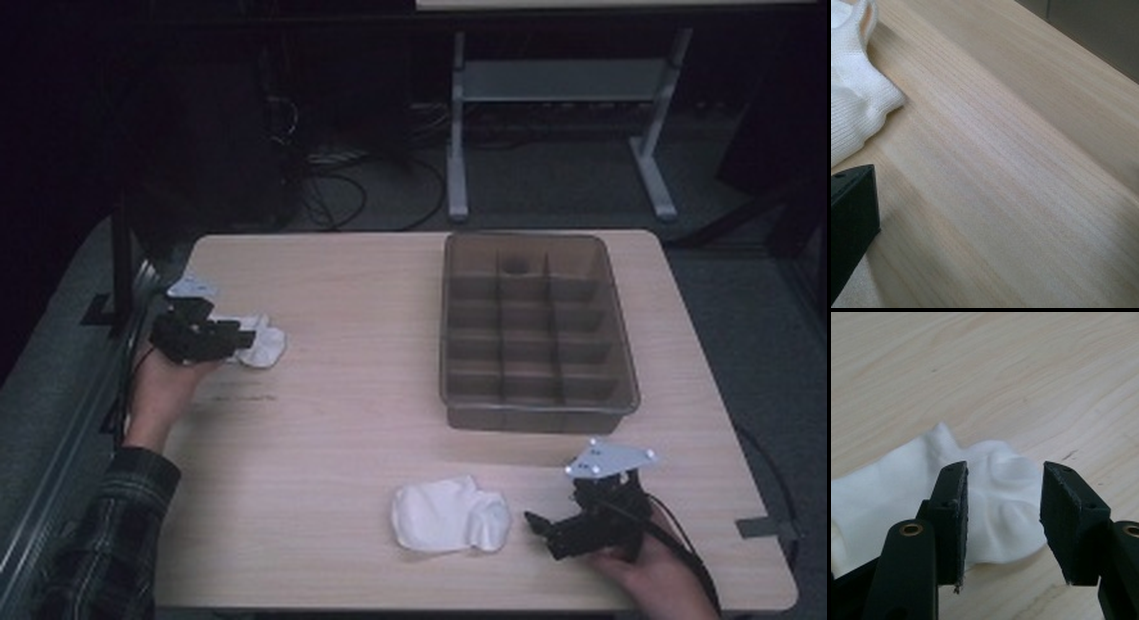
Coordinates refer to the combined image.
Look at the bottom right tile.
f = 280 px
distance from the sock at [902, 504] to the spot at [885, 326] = 6.5in
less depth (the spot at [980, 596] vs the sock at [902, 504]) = The spot at [980, 596]
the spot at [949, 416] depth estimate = 7.7in
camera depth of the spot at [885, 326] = 9.4in
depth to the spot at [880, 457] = 7.0in
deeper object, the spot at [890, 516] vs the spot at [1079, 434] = The spot at [1079, 434]
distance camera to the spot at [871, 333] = 9.3in
